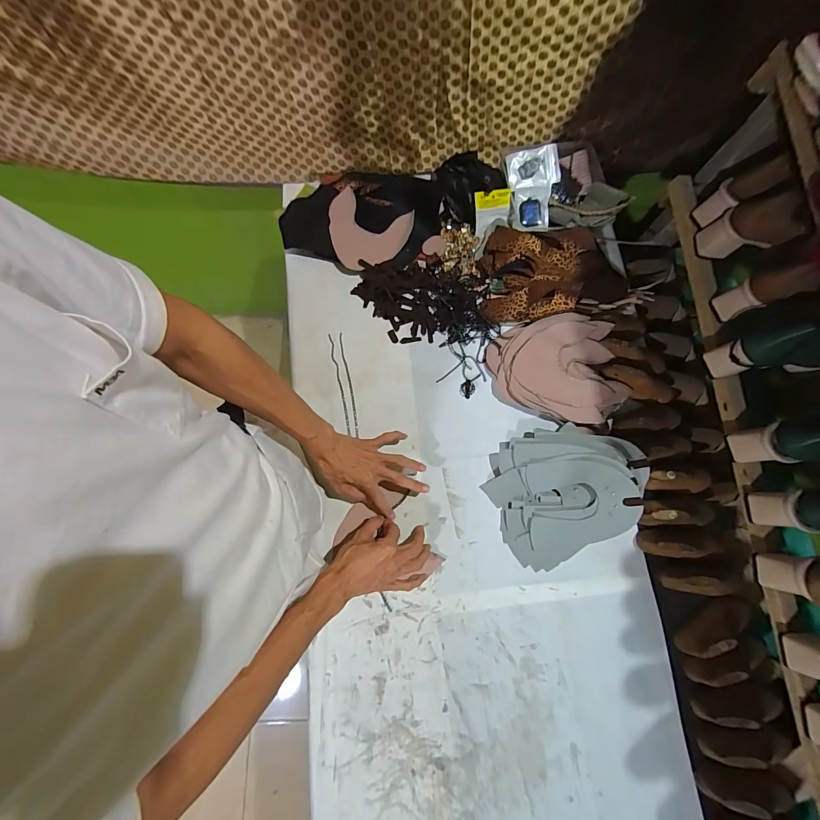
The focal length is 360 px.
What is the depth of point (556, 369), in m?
0.649
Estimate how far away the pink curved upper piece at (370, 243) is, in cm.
71.2
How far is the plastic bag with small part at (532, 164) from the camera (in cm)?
72.5
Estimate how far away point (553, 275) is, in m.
0.655
